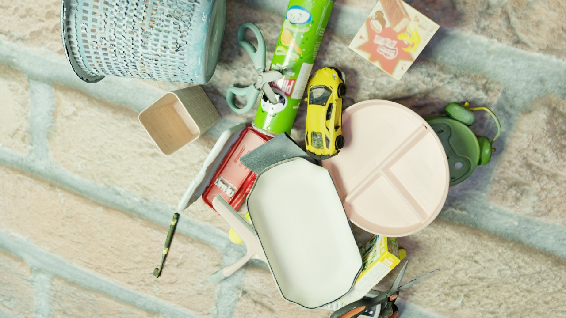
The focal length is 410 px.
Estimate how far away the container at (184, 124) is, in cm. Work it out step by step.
Opposite edges: (151, 137), (208, 97)
True span across the line of sight ≈ 12.6 cm
Span in pixels = √((208 − 151)² + (137 − 97)²) = 70 px
Depth = focal length × true span ÷ span in pixels = 410 × 12.6 ÷ 70 = 73.8 cm
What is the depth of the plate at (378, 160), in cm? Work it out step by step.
Opposite edges: (385, 100), (386, 236)
True span across the line of sight ≈ 22.5 cm
Span in pixels = √((386 − 385)² + (236 − 100)²) = 136 px
Depth = focal length × true span ÷ span in pixels = 410 × 22.5 ÷ 136 = 67.8 cm
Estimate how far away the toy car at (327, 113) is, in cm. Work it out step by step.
Opposite edges: (326, 67), (323, 159)
True span across the line of sight ≈ 15.6 cm
Span in pixels = √((326 − 323)² + (159 − 67)²) = 92 px
Depth = focal length × true span ÷ span in pixels = 410 × 15.6 ÷ 92 = 69.5 cm
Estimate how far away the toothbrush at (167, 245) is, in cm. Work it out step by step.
Opposite edges: (178, 213), (155, 277)
True span across the line of sight ≈ 15.3 cm
Span in pixels = √((178 − 155)² + (277 − 213)²) = 68 px
Depth = focal length × true span ÷ span in pixels = 410 × 15.3 ÷ 68 = 92.2 cm
